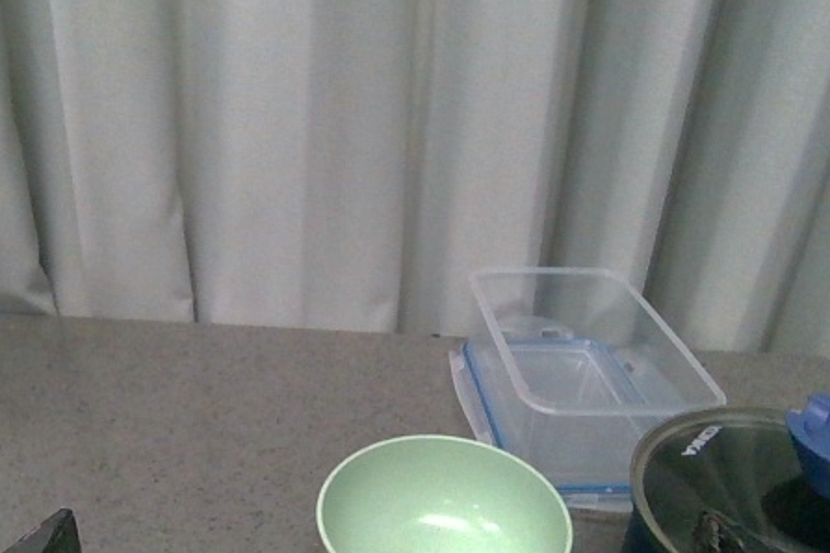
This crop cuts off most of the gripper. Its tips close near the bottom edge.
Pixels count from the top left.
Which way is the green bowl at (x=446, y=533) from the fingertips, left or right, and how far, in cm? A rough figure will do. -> 7 cm right
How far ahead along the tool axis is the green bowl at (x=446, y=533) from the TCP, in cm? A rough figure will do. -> 25 cm
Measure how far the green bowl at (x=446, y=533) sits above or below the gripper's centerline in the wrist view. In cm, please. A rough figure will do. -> 24 cm down
